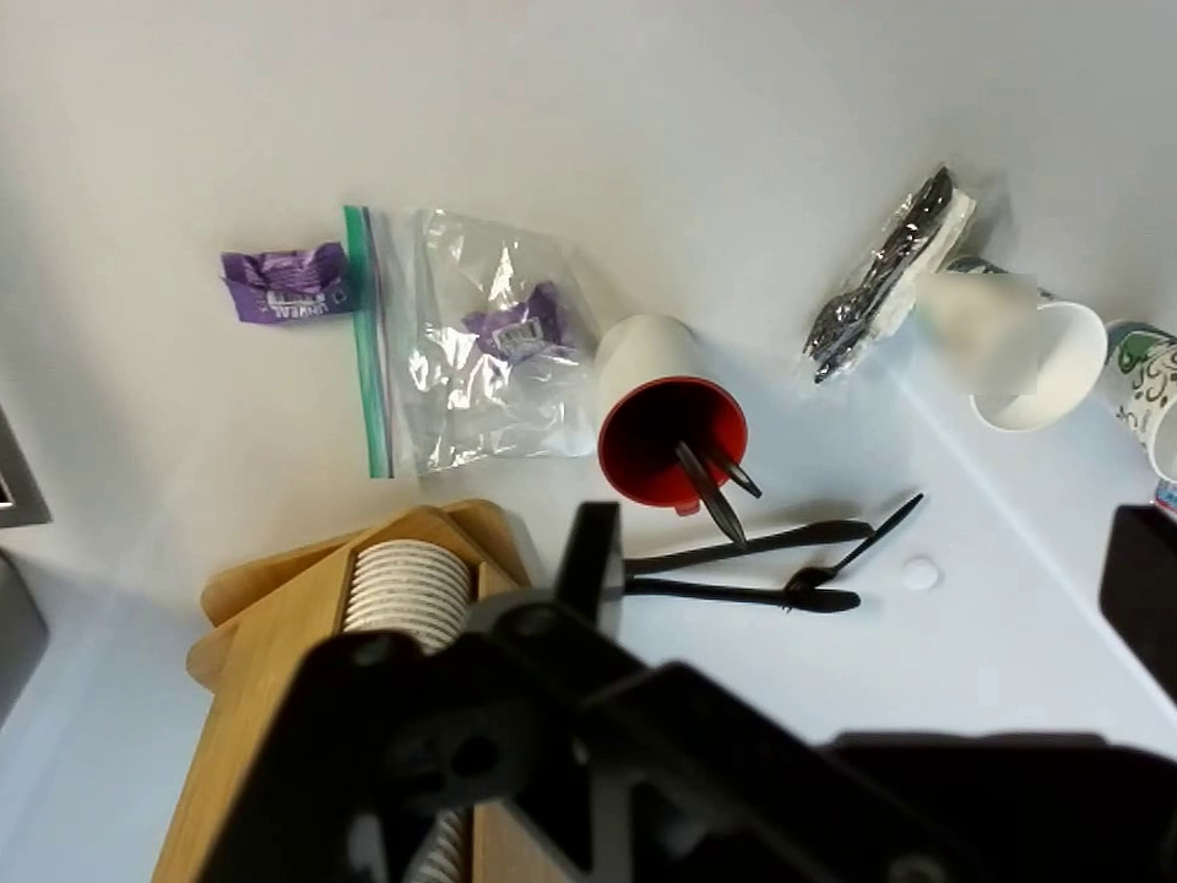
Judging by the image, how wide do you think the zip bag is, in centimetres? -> Measured across, the zip bag comes to 14.5cm.
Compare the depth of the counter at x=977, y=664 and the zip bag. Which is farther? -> Out of the counter and the zip bag, the one further from the camera is the counter.
